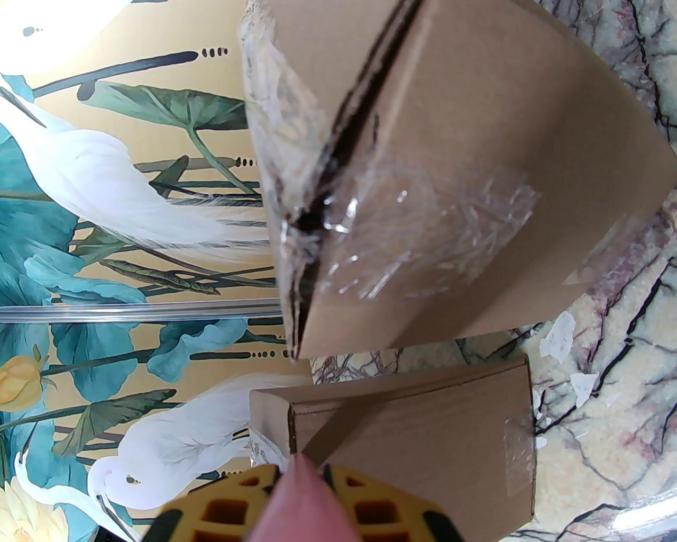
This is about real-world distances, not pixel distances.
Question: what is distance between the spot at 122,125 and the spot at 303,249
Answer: 0.47 meters

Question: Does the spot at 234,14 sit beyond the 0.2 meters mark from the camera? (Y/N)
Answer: Y

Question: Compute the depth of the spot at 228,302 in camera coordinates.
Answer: 0.86 meters

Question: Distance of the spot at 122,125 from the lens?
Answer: 0.42 meters

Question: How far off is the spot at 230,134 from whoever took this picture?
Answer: 0.48 meters

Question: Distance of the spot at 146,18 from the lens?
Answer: 0.30 meters

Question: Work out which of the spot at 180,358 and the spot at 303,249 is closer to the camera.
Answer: the spot at 303,249

